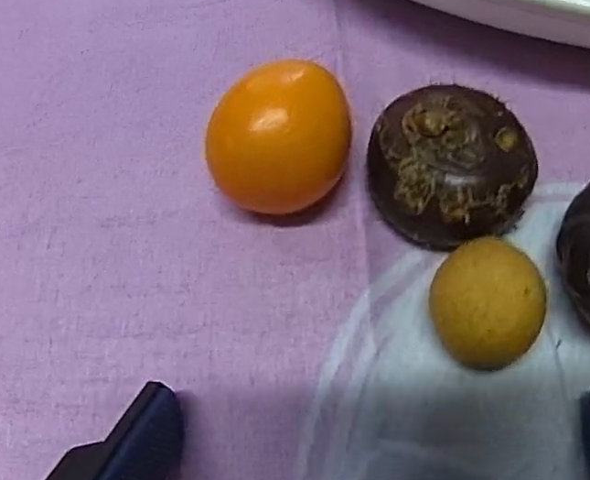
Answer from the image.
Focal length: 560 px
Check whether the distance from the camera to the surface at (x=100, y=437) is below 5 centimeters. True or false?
False
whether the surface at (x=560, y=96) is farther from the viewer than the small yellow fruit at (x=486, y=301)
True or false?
True
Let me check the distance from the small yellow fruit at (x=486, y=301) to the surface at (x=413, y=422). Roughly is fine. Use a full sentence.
The estimated distance from the surface at (x=413, y=422) to the small yellow fruit at (x=486, y=301) is 3 centimeters.
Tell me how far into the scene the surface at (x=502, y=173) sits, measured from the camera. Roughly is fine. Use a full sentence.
Seen from the camera, the surface at (x=502, y=173) lies at a depth of 12 centimeters.
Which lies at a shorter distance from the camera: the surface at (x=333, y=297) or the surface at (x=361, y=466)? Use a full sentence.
Of the surface at (x=333, y=297) and the surface at (x=361, y=466), the shallower in depth is the surface at (x=361, y=466).
